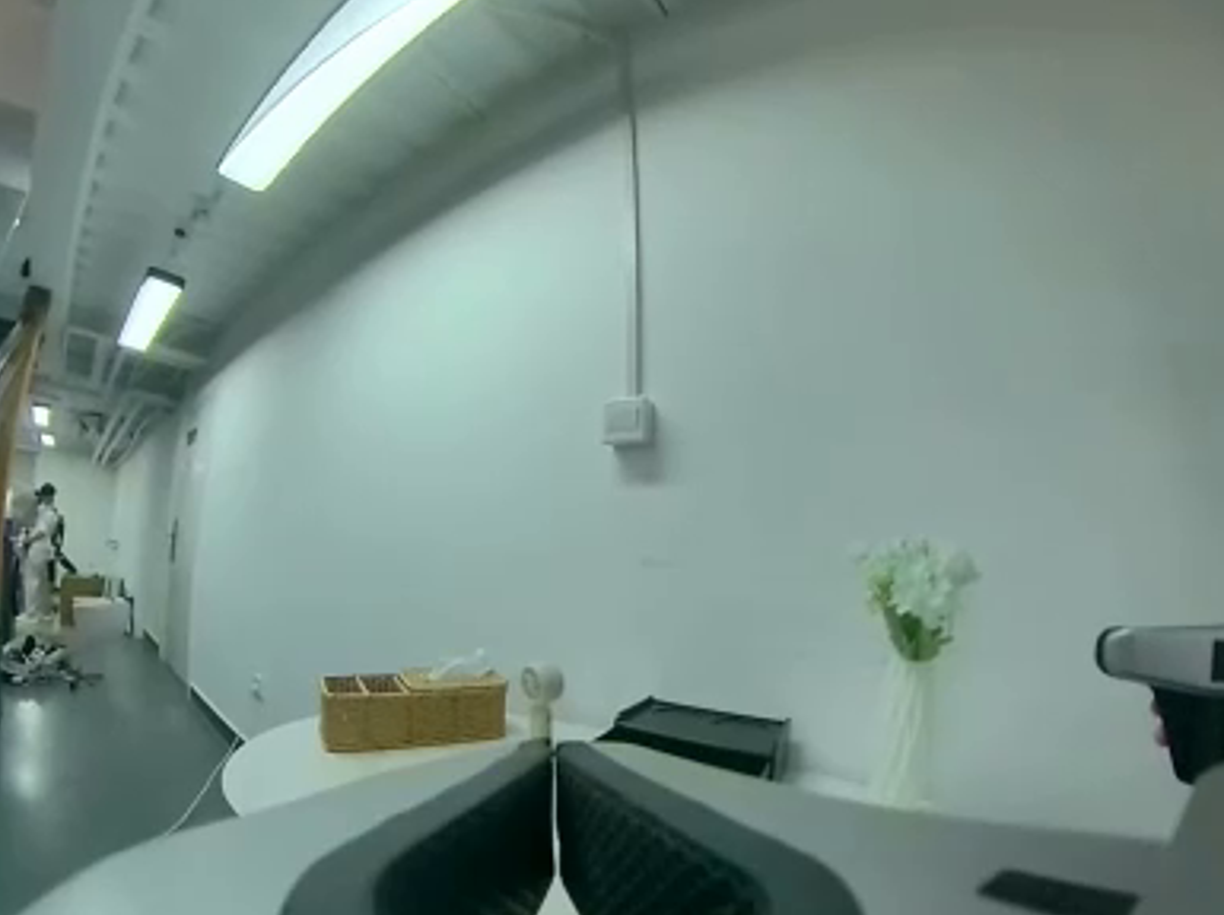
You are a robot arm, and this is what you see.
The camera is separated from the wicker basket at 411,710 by 716 mm.
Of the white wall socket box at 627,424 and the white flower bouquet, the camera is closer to the white flower bouquet.
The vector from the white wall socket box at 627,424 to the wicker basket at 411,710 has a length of 627 mm.
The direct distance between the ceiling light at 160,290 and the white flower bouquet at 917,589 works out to 3345 mm.
